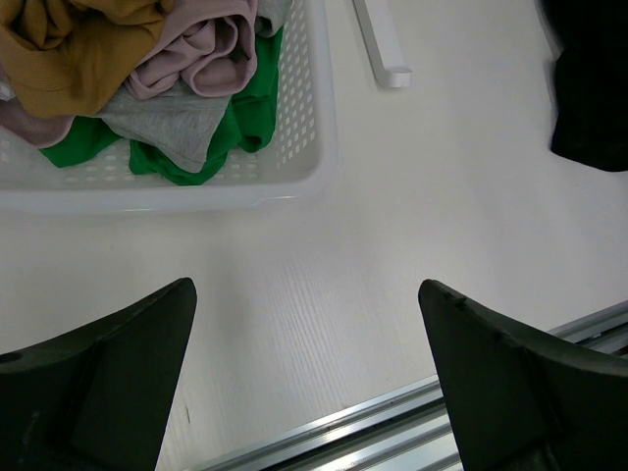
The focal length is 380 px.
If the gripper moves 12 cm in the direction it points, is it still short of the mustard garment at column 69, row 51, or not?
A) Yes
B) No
A
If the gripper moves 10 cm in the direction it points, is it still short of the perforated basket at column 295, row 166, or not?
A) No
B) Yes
B
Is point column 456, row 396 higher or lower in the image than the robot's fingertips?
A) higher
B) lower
B
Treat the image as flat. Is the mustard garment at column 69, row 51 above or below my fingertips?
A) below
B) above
B
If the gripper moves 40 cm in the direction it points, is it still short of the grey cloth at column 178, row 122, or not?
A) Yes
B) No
B
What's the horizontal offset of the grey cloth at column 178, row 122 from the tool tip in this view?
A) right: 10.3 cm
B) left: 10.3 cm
B
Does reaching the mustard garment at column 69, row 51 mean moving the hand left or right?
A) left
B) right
A
